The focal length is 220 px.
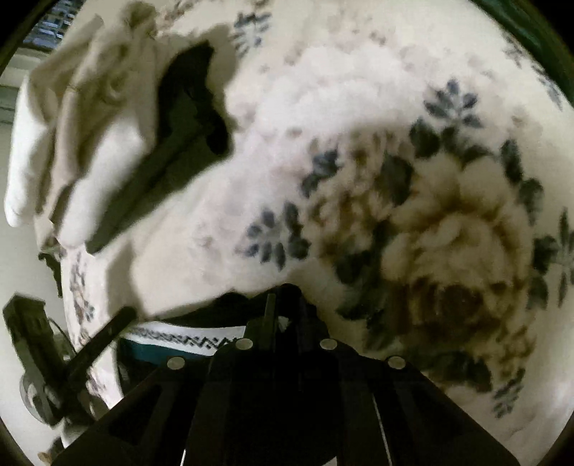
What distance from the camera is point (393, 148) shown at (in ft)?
0.406

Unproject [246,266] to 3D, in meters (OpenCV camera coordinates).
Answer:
(-0.031, 0.017, 0.165)

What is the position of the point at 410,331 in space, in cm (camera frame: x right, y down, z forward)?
(7.8, 5.6, 11.6)

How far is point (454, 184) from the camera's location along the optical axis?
0.105m

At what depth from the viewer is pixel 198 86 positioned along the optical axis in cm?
18.3

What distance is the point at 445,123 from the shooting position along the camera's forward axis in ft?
0.341

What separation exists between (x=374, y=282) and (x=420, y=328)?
4.4cm

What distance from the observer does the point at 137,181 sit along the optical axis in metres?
0.176

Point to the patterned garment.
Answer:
(187, 337)

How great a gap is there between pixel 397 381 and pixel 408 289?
72mm

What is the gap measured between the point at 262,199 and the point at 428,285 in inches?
5.13

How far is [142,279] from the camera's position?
223 mm

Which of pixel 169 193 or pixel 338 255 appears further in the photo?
pixel 169 193

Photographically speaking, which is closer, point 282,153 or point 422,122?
point 422,122

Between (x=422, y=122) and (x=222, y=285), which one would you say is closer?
(x=422, y=122)

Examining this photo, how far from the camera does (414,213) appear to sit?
11.9 cm

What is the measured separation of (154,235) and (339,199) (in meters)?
0.198

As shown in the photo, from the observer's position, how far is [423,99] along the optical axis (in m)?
0.109
